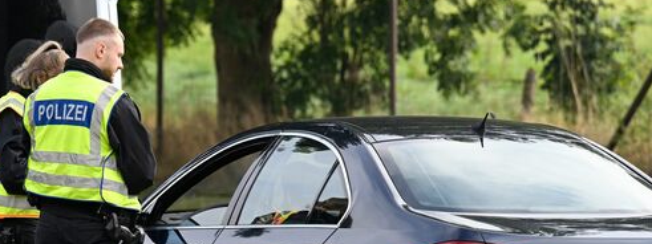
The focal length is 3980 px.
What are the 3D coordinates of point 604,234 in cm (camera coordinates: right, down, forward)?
(99, 40, 1417)

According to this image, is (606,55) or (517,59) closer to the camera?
(606,55)

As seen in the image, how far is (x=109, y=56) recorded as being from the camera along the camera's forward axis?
1523 cm

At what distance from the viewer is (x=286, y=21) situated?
44.5 metres

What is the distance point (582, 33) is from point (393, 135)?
1002 inches

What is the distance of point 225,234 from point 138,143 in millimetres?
1383

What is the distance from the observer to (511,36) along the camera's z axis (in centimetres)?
4153

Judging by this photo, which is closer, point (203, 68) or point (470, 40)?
point (470, 40)

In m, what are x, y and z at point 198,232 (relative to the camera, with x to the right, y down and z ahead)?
(-0.53, 0.46, 16.68)

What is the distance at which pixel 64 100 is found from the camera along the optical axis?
1508 cm

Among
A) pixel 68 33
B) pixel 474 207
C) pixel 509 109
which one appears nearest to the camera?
pixel 474 207

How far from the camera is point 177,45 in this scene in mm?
45144

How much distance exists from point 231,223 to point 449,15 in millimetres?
26115

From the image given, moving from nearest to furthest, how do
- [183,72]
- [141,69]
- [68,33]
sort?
[68,33] < [141,69] < [183,72]

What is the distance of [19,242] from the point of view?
16.8 meters

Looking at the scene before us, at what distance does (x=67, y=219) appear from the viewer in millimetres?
15066

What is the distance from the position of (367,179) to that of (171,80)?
4778 centimetres

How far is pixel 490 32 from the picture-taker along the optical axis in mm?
43028

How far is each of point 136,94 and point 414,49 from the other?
8.33m

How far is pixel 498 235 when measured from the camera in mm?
13850

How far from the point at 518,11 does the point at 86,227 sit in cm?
2733

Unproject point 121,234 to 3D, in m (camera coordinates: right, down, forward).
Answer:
(-0.77, 0.42, 14.97)
